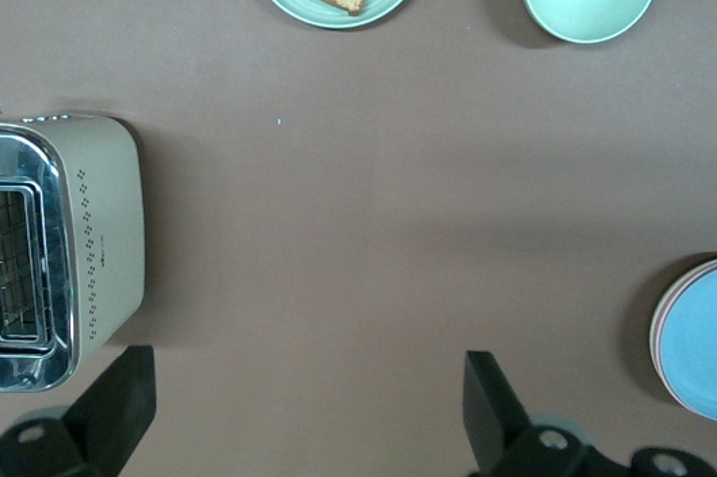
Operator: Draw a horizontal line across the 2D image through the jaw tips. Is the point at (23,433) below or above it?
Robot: below
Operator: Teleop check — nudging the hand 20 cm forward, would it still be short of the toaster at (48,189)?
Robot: yes
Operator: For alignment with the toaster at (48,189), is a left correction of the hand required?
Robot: yes
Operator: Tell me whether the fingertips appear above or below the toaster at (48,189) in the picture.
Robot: below
